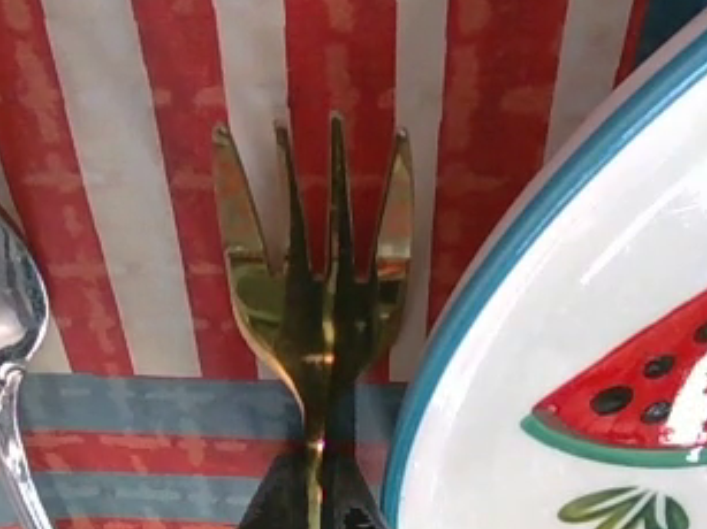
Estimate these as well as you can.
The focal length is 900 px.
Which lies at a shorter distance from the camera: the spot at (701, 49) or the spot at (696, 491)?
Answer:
the spot at (701, 49)
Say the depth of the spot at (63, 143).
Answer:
0.112 m
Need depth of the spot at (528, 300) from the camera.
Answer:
0.100 m
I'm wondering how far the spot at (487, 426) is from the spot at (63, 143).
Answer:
0.067 m
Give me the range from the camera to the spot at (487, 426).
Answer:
0.123 m
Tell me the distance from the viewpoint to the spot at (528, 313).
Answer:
0.105 m
